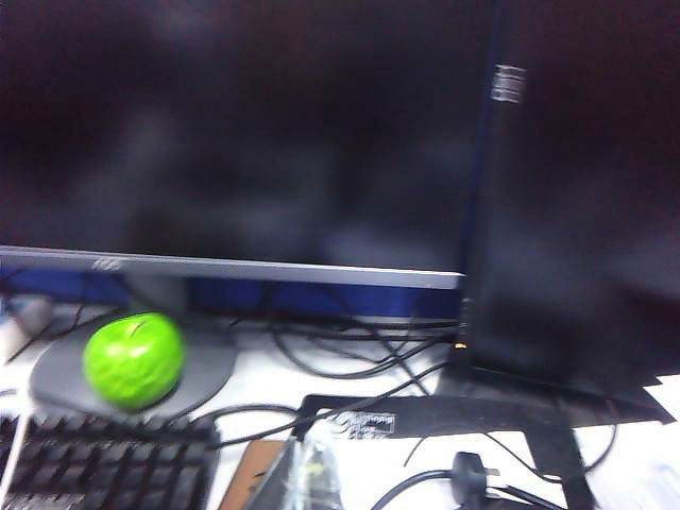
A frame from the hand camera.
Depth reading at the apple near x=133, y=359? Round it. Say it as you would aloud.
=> Sixteen inches
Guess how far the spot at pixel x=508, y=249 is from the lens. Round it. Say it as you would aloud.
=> Sixteen inches
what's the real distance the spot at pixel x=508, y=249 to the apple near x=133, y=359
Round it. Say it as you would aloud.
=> Thirteen inches
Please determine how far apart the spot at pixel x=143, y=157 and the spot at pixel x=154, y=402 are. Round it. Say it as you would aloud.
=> Nine inches
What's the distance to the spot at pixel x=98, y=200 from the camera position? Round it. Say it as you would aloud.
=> Sixteen inches
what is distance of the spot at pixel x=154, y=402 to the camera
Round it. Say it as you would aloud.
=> Seventeen inches
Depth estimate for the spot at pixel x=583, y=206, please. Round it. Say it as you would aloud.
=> Fifteen inches
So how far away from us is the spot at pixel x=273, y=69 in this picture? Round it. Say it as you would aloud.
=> Fourteen inches
